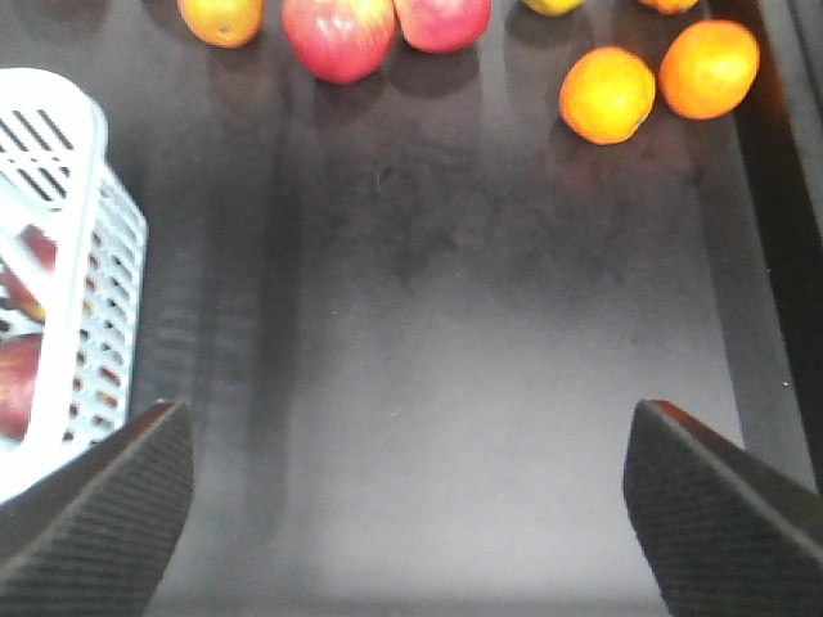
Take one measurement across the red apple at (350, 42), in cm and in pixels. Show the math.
True size: about 8.5 cm
Endpoints: (289, 42), (391, 42)
Size in the image = 391 - 289 = 102 px
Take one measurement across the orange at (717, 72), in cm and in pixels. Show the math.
True size: about 7.1 cm
Endpoints: (668, 48), (749, 89)
Size in the image = sqrt((749 - 668)^2 + (89 - 48)^2) = 91 px
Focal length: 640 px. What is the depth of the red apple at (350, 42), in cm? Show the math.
Depth = focal length * true size / size in the image = 640 * 8.5 / 102 = 53.3 cm
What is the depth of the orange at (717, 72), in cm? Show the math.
Depth = focal length * true size / size in the image = 640 * 7.1 / 91 = 49.9 cm
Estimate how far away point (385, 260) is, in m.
0.52
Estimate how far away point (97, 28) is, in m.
0.62
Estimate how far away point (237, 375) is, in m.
0.49
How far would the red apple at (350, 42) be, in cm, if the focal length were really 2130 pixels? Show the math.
Depth = focal length * true size / size in the image = 2130 * 8.5 / 102 = 177.5 cm
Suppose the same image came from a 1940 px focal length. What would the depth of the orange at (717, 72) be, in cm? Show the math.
Depth = focal length * true size / size in the image = 1940 * 7.1 / 91 = 151.4 cm
